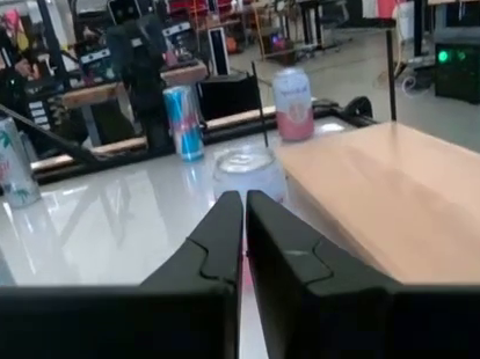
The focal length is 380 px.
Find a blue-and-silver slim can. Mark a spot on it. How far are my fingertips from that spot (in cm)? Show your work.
Where the fingertips would meet: at (242, 213), depth ~ 10.9 cm
Blue-and-silver slim can: at (181, 105), depth ~ 66.2 cm
Ahead = object depth - fingertip depth = 66.2 - 10.9 = 55.3 cm
Right of the fingertips ~ -5.4 cm
Down from the fingertips ~ -9.5 cm
Straight-line distance = sqrt(ahead**2 + right**2 + down**2) = sqrt(55.3**2 + (-5.4)**2 + (-9.5)**2) = 56.4 cm
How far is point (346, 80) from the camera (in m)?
3.736
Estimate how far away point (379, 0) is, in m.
4.601
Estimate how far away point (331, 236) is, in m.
0.405
